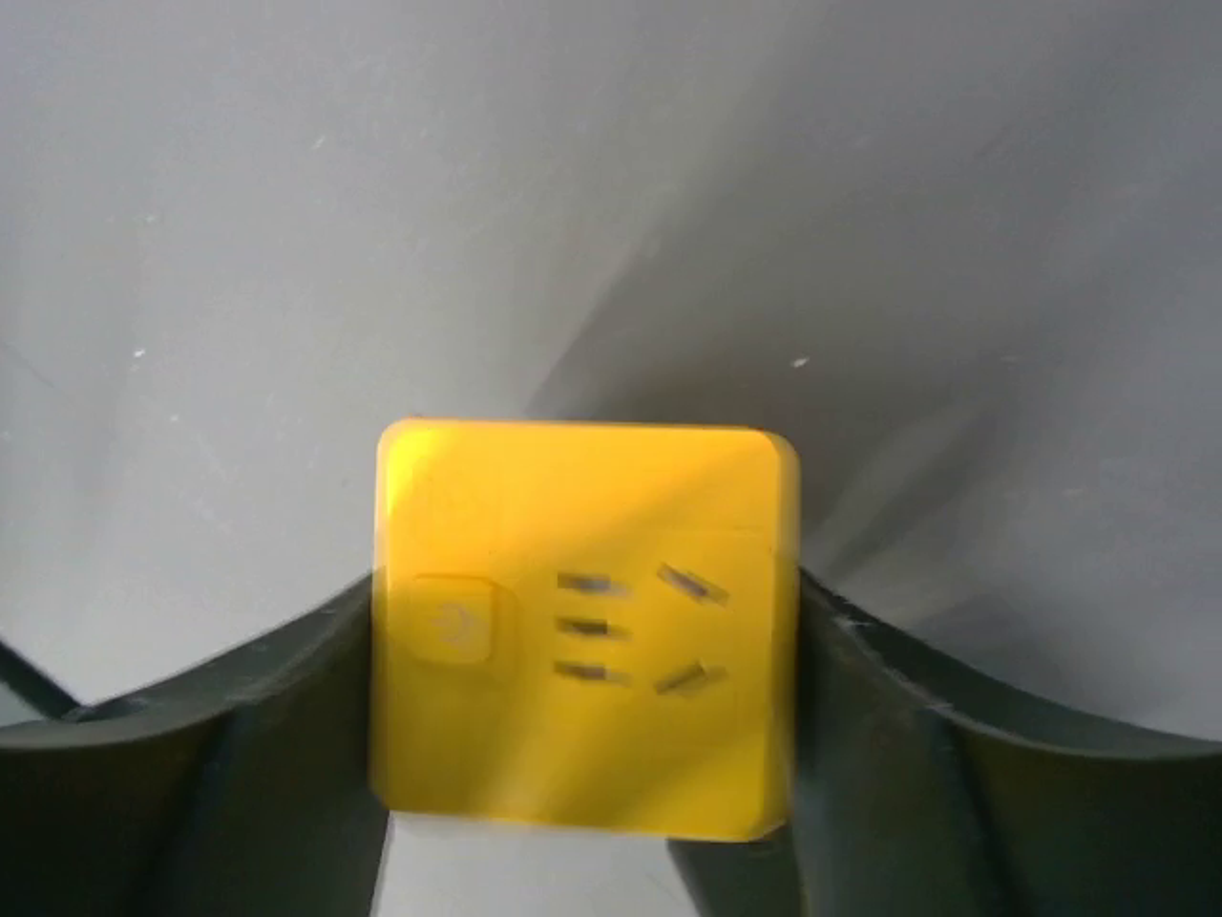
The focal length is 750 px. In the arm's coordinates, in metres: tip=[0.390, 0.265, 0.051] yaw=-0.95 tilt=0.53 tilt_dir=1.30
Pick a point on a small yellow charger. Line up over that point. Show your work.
Small yellow charger: at (587, 581)
Where the gripper would land: (592, 566)
Error right in the picture ≈ 0.013 m
Error up in the picture ≈ 0.025 m
Picture right, in the arm's axes = (cos(yaw), sin(yaw)) = (cos(-0.95), sin(-0.95)) = (0.582, -0.813)
Picture up, in the arm's axes = (-sin(yaw), cos(yaw)) = (0.813, 0.582)
Move = error right × picture right + error up × picture up = 0.013 × (0.582, -0.813) + 0.025 × (0.813, 0.582) = (0.028, 0.004) m
Goal = tip + move = (0.390, 0.265) + (0.028, 0.004) = (0.418, 0.269) m
Distance to move = √(0.028² + 0.004²) = 0.028 m
Already lined up (within 0.02 m)? 0.028 ≥ 0.02, so no
